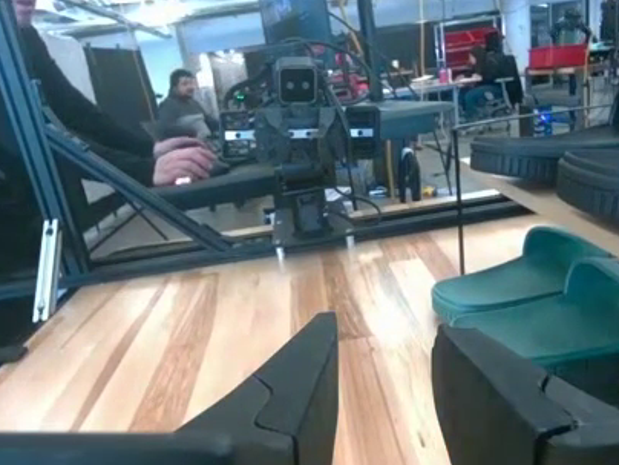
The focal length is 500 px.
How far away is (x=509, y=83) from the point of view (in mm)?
5494

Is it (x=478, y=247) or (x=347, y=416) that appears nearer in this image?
(x=347, y=416)

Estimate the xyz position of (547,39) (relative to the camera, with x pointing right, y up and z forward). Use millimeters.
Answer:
(2474, 2004, 5055)

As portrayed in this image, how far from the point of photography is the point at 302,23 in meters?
1.138

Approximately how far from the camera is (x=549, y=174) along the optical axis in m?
0.333

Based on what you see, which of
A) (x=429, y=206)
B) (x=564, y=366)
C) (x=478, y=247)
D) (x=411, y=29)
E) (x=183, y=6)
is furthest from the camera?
(x=411, y=29)

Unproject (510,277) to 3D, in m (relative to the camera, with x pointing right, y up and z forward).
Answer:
(0.204, -0.045, 0.491)

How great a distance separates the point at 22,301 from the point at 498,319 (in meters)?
0.693

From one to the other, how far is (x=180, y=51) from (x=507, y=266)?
494.4cm

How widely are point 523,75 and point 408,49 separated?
1322 millimetres

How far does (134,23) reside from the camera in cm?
481.5

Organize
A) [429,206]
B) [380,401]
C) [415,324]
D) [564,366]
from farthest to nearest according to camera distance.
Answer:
1. [429,206]
2. [415,324]
3. [380,401]
4. [564,366]

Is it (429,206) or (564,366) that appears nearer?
(564,366)

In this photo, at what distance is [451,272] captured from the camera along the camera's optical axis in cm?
60.0

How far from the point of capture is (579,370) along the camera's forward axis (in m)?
0.344

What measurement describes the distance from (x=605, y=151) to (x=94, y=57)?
5.493 metres

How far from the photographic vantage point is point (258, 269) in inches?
28.31

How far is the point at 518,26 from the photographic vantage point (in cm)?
519.5

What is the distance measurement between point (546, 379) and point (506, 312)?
1.281ft

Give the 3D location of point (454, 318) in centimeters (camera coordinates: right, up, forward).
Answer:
(13.3, -7.9, 44.9)

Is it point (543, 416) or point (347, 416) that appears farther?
point (347, 416)

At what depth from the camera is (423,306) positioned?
528 millimetres

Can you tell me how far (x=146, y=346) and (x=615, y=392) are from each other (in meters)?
0.445
